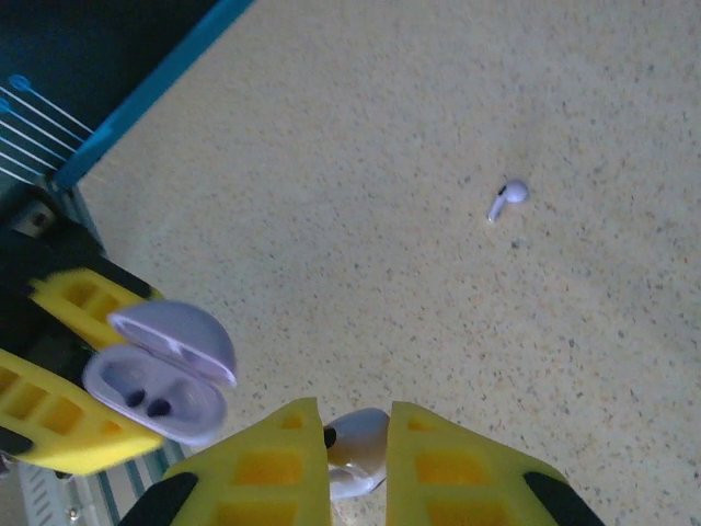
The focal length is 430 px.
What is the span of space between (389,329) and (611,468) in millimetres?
149

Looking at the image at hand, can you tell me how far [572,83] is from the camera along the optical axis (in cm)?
31.2

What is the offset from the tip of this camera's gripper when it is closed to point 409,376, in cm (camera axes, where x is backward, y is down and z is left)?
(-19.2, 3.8, -3.6)

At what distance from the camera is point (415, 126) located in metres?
0.36

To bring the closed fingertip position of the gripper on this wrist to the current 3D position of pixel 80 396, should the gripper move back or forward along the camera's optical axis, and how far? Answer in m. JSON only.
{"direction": "forward", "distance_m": 0.050}

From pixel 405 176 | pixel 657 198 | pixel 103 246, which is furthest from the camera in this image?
pixel 103 246

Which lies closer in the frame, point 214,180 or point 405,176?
point 405,176

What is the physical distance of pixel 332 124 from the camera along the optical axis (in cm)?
39.7

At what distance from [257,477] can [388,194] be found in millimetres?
291

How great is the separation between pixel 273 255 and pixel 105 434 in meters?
0.24

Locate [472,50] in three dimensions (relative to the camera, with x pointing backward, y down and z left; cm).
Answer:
(-36.1, -18.4, -10.2)

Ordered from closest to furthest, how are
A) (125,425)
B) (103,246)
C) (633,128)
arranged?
1. (125,425)
2. (633,128)
3. (103,246)

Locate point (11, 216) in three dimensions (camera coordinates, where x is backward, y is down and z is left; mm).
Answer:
(-170, -20, 137)

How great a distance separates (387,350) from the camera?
11.71 inches

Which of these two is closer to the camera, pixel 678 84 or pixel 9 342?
pixel 9 342

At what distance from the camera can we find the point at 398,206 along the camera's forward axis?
1.101 ft

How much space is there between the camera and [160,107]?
1.739 ft

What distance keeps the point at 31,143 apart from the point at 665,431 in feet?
2.37

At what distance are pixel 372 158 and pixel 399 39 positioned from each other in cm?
13.1

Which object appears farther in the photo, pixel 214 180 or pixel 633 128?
pixel 214 180

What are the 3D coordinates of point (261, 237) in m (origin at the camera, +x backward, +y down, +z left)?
(-0.382, -0.027, 0.081)

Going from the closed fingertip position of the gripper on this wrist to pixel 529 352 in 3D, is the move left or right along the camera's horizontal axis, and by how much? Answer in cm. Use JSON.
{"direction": "right", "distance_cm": 10.7}

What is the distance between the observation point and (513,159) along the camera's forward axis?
0.31m

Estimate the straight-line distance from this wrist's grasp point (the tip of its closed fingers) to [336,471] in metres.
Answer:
0.01

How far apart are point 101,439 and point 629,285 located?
0.27 m

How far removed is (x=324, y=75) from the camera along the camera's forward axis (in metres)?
0.43

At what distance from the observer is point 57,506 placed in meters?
0.37
